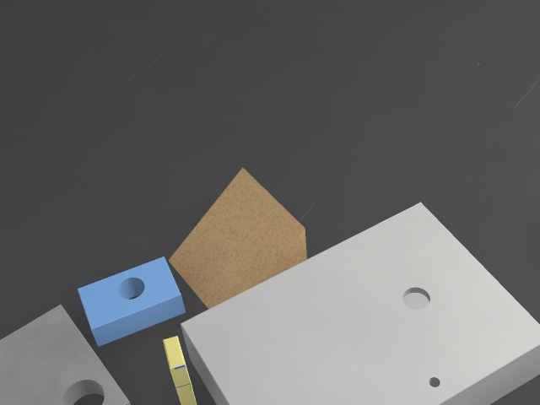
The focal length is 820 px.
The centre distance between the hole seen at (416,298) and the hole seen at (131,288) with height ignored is 194 mm.
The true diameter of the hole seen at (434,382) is 6 mm.
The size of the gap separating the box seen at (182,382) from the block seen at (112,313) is 56 mm.
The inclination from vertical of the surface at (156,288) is 90°.
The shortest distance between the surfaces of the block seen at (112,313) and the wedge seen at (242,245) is 6 mm.
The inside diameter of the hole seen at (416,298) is 17 mm.
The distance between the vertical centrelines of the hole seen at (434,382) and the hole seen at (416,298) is 60 mm.
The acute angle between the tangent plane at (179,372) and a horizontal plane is 90°.
